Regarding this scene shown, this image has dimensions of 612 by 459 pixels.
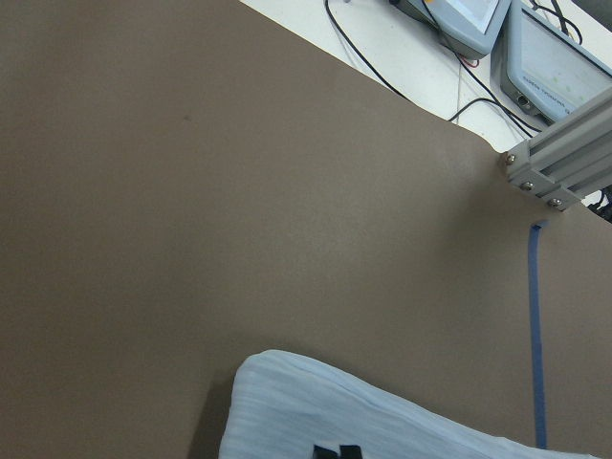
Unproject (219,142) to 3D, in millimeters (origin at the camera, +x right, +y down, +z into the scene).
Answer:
(-51, -53, 263)

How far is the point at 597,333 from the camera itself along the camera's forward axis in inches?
13.90

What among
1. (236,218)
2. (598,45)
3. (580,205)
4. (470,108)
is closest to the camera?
(236,218)

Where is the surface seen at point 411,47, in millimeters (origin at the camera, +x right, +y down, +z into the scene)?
(138, -244, 586)

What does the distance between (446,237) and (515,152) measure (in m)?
0.12

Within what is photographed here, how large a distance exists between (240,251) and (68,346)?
92mm

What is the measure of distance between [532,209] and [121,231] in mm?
323

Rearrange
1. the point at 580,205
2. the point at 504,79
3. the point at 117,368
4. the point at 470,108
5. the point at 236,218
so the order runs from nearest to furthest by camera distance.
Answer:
the point at 117,368 < the point at 236,218 < the point at 580,205 < the point at 470,108 < the point at 504,79

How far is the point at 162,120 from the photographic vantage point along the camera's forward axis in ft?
0.83

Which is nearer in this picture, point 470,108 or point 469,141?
point 469,141

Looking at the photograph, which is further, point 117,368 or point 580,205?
point 580,205

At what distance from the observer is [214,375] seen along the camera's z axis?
210 millimetres

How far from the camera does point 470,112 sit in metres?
0.59

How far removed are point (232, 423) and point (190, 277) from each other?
0.237ft

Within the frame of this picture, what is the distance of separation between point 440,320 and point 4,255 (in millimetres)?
240

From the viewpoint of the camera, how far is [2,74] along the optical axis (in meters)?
0.22

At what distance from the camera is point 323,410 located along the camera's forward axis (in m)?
0.21

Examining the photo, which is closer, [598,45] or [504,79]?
[504,79]

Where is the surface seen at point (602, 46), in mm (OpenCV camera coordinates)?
(596, -374, 888)

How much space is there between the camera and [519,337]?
12.26 inches

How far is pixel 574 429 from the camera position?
30.0 centimetres

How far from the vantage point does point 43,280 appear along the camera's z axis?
19.4 cm

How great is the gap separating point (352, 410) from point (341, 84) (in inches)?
8.99
